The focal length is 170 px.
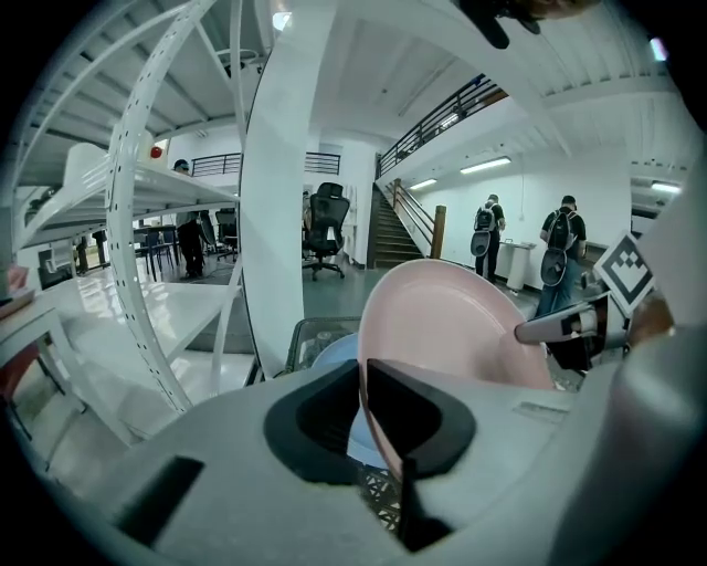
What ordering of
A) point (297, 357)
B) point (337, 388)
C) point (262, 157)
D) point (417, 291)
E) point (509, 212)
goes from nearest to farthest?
point (337, 388), point (417, 291), point (297, 357), point (262, 157), point (509, 212)

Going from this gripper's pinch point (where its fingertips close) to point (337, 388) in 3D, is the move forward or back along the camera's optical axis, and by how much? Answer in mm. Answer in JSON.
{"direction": "back", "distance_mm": 29}

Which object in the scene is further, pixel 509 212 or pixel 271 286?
pixel 509 212

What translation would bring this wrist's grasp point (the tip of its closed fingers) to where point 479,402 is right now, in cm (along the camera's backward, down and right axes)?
(5.7, -0.3, 4.2)

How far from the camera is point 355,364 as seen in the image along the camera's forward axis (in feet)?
0.325

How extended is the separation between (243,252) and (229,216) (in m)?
3.197

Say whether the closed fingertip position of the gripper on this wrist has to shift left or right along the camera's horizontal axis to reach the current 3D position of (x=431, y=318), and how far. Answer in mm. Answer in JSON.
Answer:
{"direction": "right", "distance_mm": 67}

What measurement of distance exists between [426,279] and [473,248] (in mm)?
2970

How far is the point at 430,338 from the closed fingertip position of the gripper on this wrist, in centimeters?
7.9

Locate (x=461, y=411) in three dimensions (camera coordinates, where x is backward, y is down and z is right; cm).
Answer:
(-5.1, 5.1, 3.9)

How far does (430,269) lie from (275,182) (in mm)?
629

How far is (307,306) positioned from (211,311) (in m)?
1.041

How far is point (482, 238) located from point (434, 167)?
2.163 meters

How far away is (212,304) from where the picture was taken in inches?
18.62

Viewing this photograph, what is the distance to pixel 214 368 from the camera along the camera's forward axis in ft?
1.392

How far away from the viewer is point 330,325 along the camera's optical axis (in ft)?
1.385

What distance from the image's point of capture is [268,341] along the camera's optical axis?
0.675 m

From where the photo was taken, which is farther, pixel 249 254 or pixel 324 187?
pixel 324 187

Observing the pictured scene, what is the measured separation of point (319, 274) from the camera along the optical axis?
7.252 ft

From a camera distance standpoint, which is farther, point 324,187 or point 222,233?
point 222,233

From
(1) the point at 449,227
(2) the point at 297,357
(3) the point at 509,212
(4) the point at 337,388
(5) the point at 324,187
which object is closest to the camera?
(4) the point at 337,388

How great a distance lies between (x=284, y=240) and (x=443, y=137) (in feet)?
11.901

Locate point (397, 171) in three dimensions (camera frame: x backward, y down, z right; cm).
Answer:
(-383.2, -289.5, 91.2)

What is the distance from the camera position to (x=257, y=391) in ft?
0.209

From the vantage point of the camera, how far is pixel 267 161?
0.480 metres

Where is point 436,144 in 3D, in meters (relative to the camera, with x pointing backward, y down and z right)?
(-2.562, -2.730, 1.467)

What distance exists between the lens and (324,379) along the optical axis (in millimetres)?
79
